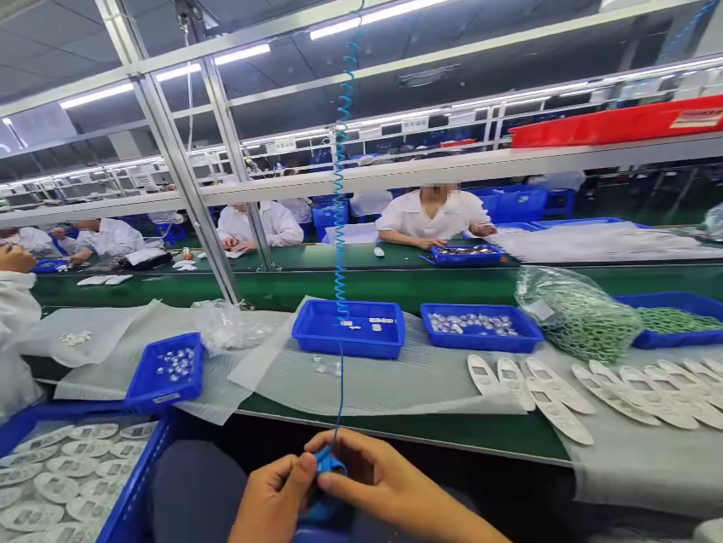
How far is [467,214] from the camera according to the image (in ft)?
4.775

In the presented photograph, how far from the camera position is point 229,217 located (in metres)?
1.530

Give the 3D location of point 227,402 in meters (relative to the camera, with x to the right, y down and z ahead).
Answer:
(-0.262, 0.345, 0.496)

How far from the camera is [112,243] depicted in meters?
1.464

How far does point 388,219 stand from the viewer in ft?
4.773

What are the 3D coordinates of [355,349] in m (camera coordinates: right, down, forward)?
(-0.020, 0.235, 0.640)

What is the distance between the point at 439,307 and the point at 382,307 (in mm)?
149

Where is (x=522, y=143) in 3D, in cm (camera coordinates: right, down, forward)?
(38.1, -42.3, 76.9)

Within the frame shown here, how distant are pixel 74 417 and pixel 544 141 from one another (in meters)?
1.456

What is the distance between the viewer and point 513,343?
0.697 m

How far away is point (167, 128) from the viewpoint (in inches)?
18.62

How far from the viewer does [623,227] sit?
136.6 centimetres

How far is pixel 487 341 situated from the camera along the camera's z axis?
688mm

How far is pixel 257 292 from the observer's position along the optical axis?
5.386 ft

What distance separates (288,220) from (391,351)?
3.982ft
